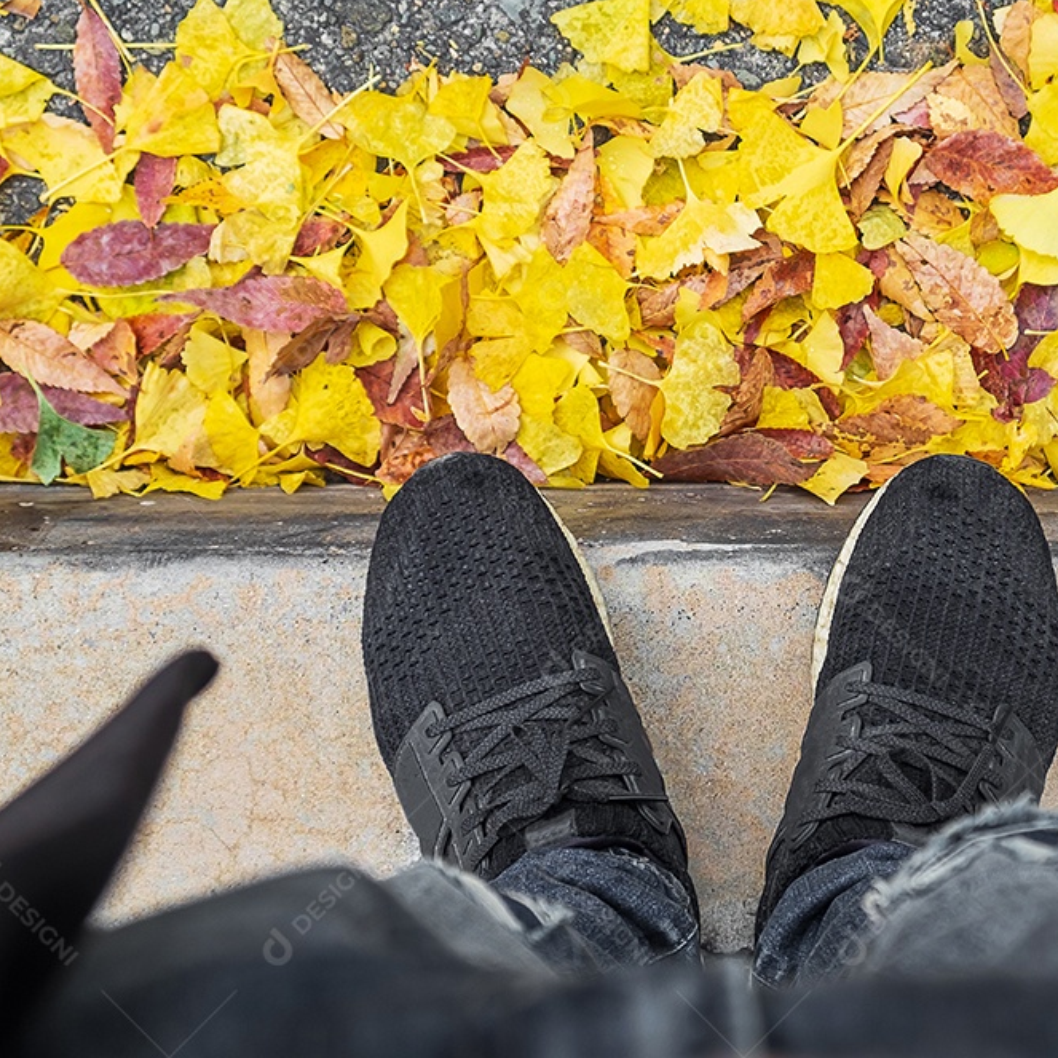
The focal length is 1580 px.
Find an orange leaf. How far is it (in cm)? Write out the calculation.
Pixel: (736, 463)
Endpoints: (655, 463), (814, 465)
Apparent size = √((814 − 655)² + (465 − 463)²) = 159 px
True size ≈ 7.6 cm
Distance from the camera = focal length × true size ÷ apparent size = 1580 × 7.6 ÷ 159 = 75.5 cm
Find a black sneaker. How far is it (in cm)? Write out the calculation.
Pixel: (924, 669)
Endpoints: (760, 931), (1001, 476)
Apparent size = √((1001 − 760)² + (931 − 476)²) = 515 px
True size ≈ 23.4 cm
Distance from the camera = focal length × true size ÷ apparent size = 1580 × 23.4 ÷ 515 = 71.8 cm
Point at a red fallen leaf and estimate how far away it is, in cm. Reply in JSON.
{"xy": [19, 404], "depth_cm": 73.3}
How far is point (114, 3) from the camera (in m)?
0.748
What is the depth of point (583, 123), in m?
0.739
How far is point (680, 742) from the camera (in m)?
0.725
